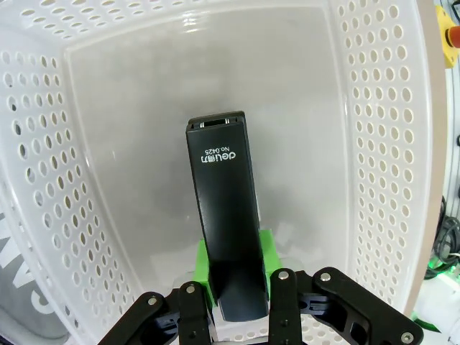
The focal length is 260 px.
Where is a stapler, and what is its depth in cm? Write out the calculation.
Location: (226, 215)
Edges: (201, 221), (257, 214)
Span in the image = √((257 − 201)² + (221 − 214)²) = 56 px
Physical span ≈ 2.7 cm
Distance = focal length × physical span / span in the image = 260 × 2.7 / 56 = 12.5 cm
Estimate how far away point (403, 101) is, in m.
0.122
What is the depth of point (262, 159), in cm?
17.6
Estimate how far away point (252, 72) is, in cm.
15.8
